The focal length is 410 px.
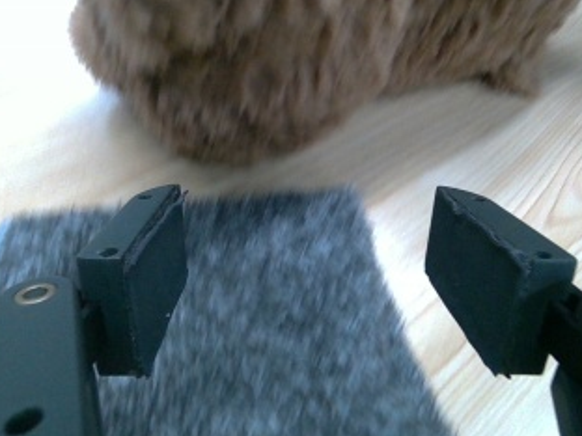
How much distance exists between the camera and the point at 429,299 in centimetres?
16.7

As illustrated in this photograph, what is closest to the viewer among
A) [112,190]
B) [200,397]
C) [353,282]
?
[200,397]

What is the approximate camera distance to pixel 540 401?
0.15m

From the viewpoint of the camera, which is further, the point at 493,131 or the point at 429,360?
the point at 493,131

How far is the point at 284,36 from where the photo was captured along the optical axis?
138 millimetres

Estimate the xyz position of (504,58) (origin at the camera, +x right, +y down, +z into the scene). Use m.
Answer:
(0.121, -0.091, 0.232)

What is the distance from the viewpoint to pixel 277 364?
0.13 m

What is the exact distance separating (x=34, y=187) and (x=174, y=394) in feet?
0.38

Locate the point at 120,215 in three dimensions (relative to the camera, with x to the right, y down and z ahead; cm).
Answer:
(-3.7, -0.1, 8.7)

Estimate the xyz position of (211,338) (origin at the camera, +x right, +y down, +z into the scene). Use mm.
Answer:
(-26, 39, 132)

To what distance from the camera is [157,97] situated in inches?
6.33

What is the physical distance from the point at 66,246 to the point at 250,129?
0.274 ft

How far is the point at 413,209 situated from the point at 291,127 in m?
0.07

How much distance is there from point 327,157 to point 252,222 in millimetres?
66

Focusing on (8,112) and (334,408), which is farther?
(8,112)

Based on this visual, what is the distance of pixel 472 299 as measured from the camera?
3.47 inches

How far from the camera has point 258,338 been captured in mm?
135

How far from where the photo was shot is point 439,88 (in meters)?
0.24

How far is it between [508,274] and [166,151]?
0.16m

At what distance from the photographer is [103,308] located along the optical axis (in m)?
0.07

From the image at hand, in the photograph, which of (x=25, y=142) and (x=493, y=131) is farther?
(x=493, y=131)

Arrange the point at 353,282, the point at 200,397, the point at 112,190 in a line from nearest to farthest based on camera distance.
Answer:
the point at 200,397
the point at 353,282
the point at 112,190

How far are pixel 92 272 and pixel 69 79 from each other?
184 millimetres
